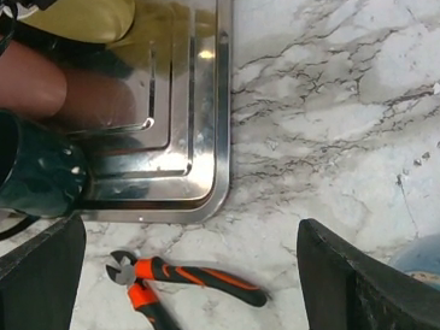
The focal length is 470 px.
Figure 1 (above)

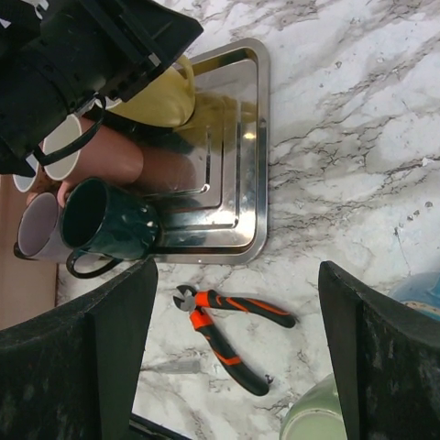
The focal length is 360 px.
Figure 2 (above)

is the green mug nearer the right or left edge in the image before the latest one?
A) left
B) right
A
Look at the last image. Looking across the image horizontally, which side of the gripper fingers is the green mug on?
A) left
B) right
A
